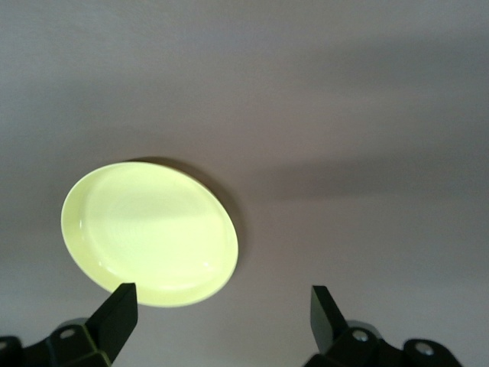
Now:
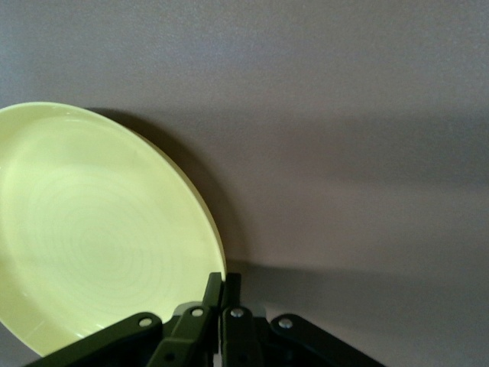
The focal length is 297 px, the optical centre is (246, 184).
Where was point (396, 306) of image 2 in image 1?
[300, 237]
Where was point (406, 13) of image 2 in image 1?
[278, 114]
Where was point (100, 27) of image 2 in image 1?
[129, 127]
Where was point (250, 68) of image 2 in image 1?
[213, 141]
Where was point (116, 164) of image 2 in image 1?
[148, 193]
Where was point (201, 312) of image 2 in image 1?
on the gripper
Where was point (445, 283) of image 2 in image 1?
[318, 222]
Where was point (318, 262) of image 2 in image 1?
[261, 223]
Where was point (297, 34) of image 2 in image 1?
[233, 125]
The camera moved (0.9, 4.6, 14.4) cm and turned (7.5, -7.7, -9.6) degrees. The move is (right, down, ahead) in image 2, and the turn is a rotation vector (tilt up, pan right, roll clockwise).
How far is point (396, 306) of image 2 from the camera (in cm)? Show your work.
Same point in image 1: (300, 237)
Lens distortion: small
Corrected for the turn = (300, 237) rotated by (-7.5, 7.7, 9.6) degrees = (331, 293)
Disparity in x = 331 - 396 = -65 px
Pixels from centre = 331 - 246 = 85 px
Depth = (focal length × move right - pixels from centre × move ahead) / disparity = (297 × 0.9 - 85 × 14.4) / (-65) = (267.3 - 1224) / (-65) = -956.7 / (-65) = 14.7 cm
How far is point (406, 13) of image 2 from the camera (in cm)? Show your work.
Same point in image 1: (278, 114)
Lens distortion: small
Corrected for the turn = (278, 114) rotated by (-7.5, 7.7, 9.6) degrees = (326, 162)
Disparity in y = 162 - 13 = 149 px
Pixels from centre = 162 - 184 = -22 px
Depth = (focal length × move down - pixels from centre × move ahead) / disparity = (297 × 4.6 - (-22) × 14.4) / 149 = (1366.2 - (-316.8)) / 149 = 1683 / 149 = 11.3 cm
